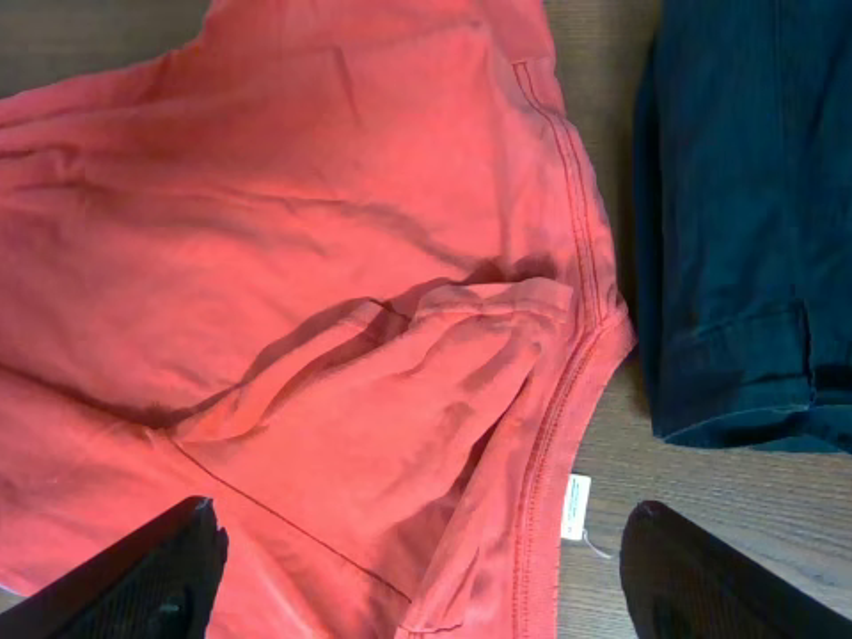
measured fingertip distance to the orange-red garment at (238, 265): 10.8 inches
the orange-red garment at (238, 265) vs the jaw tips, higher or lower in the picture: higher
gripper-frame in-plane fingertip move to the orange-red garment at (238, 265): left by 4.3 inches and down by 1.6 inches
